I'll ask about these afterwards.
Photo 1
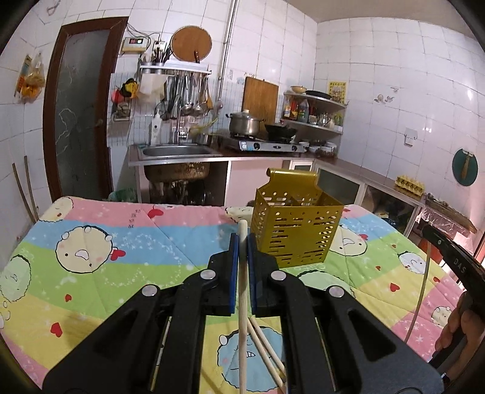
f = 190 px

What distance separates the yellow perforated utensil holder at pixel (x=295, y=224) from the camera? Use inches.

11.5

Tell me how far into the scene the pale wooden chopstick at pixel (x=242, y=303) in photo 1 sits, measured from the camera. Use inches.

4.3

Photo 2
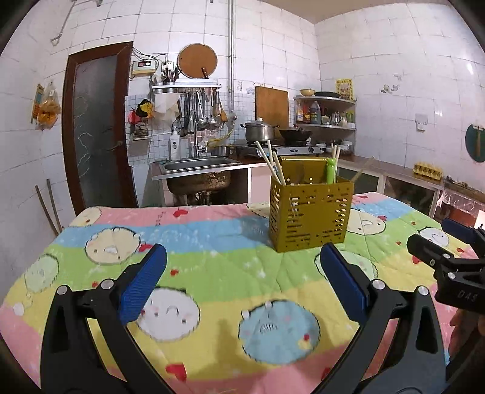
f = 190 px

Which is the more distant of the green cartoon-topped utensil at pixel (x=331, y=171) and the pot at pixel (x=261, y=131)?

pot

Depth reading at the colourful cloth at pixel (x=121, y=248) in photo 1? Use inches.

11.4

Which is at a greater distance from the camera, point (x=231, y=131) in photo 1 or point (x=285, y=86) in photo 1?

point (x=285, y=86) in photo 1

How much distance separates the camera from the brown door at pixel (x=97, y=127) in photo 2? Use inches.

44.1

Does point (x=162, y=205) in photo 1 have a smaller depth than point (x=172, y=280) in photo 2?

no

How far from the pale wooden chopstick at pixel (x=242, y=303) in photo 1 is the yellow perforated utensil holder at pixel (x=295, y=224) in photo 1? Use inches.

8.0

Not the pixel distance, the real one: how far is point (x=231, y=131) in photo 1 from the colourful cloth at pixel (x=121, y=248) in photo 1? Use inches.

49.9

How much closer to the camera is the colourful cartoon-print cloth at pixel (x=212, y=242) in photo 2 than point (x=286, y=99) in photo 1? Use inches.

60.8

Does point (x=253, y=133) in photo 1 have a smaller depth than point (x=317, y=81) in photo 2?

yes

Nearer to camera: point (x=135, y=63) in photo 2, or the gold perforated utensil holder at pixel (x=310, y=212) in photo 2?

gold perforated utensil holder at pixel (x=310, y=212) in photo 2

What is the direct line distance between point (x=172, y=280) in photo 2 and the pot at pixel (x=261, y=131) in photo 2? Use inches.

51.7

